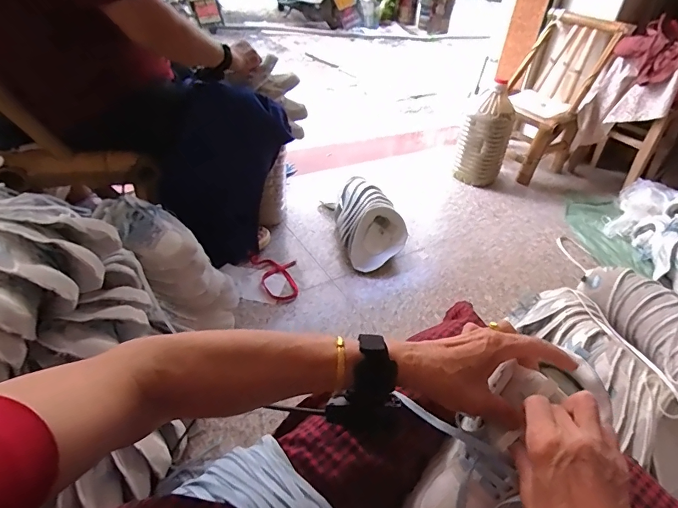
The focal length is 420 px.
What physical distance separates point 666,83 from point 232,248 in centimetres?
162.5

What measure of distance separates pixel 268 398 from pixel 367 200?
1013mm

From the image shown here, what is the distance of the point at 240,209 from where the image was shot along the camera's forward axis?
1.278 m

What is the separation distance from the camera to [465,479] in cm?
38.5

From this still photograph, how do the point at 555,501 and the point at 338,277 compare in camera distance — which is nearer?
the point at 555,501

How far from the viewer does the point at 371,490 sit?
1.334 ft

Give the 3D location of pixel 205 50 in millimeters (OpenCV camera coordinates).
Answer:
(-310, -482, 1031)

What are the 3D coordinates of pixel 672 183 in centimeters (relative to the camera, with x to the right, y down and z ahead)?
(141.6, -30.0, 163.7)

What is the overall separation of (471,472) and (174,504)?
25.5 cm

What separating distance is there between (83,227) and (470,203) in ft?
4.165

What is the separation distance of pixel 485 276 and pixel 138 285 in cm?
93.2

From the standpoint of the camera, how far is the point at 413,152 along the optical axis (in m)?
1.865

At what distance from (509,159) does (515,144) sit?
0.939 ft

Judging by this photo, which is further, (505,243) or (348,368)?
(505,243)

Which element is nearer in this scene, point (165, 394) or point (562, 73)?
point (165, 394)

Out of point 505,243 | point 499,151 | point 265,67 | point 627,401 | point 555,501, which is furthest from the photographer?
point 499,151

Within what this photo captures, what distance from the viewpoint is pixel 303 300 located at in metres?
1.138

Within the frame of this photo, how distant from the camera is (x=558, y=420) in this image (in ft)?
1.049

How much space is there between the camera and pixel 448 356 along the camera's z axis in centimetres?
36.6

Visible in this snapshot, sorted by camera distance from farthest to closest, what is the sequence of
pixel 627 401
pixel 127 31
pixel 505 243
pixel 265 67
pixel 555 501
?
1. pixel 505 243
2. pixel 265 67
3. pixel 127 31
4. pixel 627 401
5. pixel 555 501

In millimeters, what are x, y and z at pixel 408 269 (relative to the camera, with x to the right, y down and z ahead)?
(218, 47, 1271)

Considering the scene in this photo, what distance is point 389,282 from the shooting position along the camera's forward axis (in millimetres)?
1225

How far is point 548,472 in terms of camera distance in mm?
289
